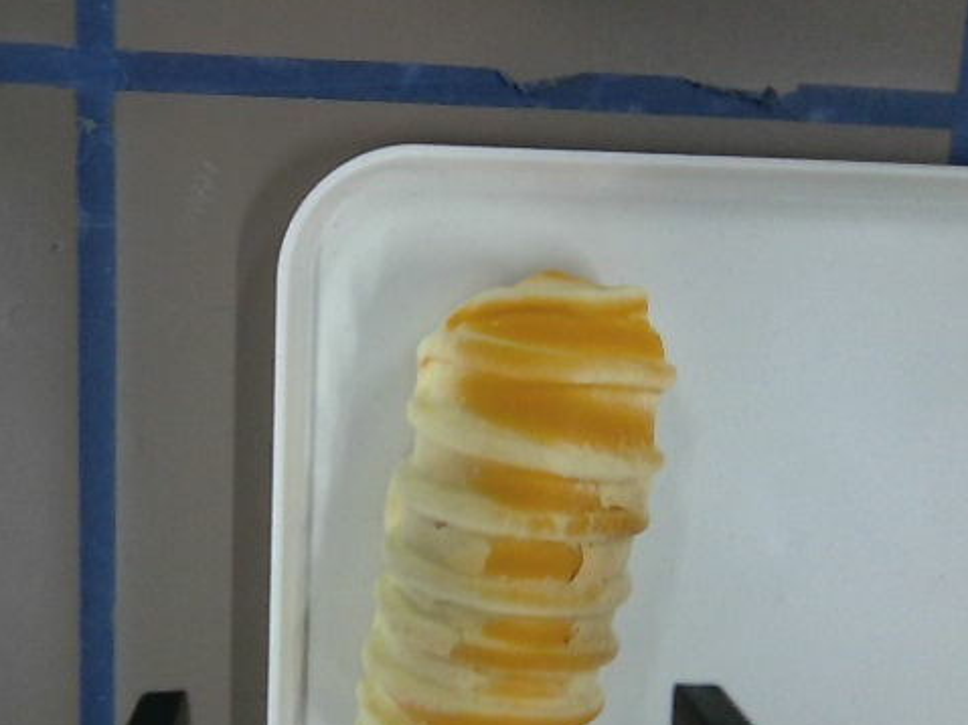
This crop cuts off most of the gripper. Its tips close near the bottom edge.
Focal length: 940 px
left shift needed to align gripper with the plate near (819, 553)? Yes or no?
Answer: No.
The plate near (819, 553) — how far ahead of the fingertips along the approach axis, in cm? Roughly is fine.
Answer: 12cm.
